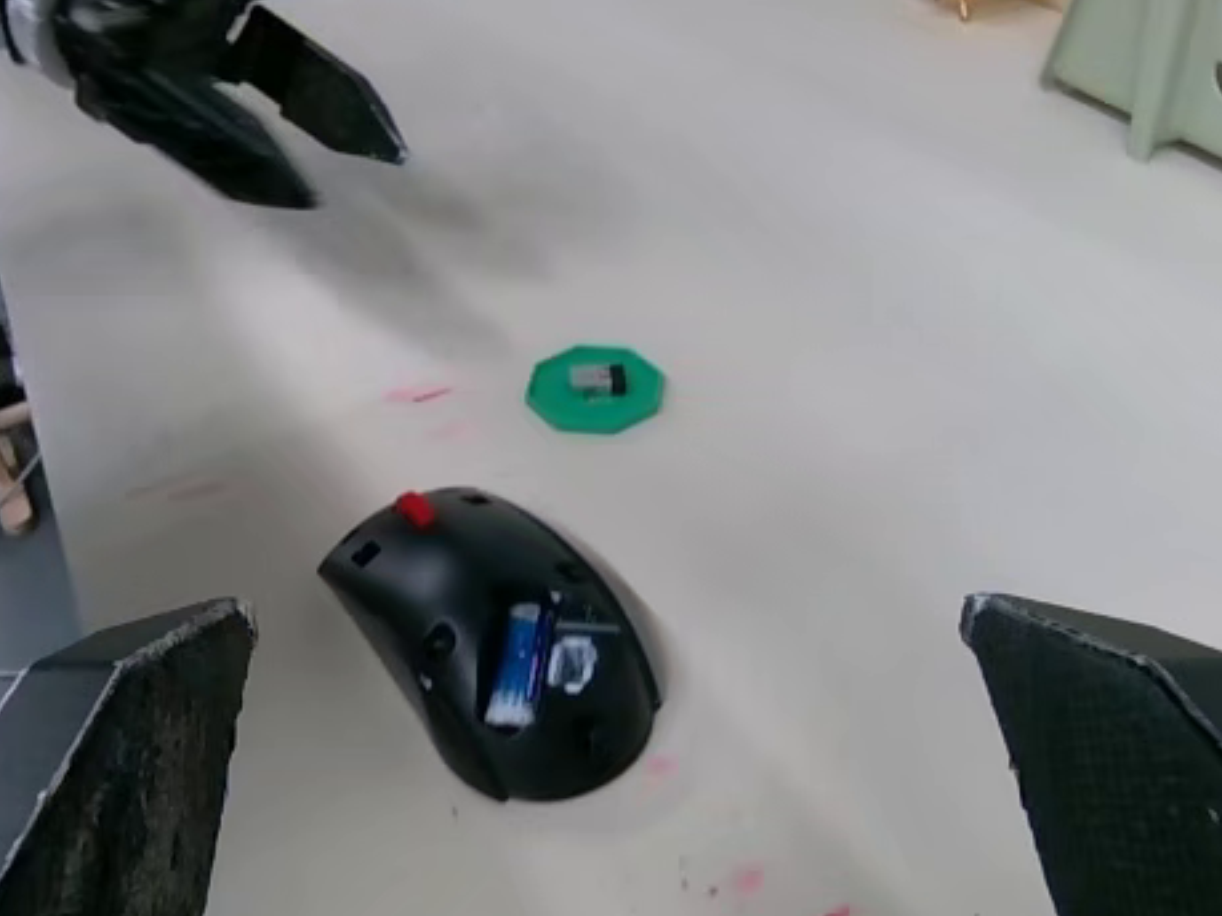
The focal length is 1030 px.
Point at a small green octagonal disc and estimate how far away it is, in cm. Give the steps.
Position in the image: (557, 398)
Edges: (528, 390), (661, 390)
Apparent span = 661 − 528 = 133 px
Real span ≈ 4.6 cm
Distance from the camera = focal length × real span ÷ apparent span = 1030 × 4.6 ÷ 133 = 35.6 cm
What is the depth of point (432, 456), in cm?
35.1
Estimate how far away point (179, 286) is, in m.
0.448
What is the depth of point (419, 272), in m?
0.435
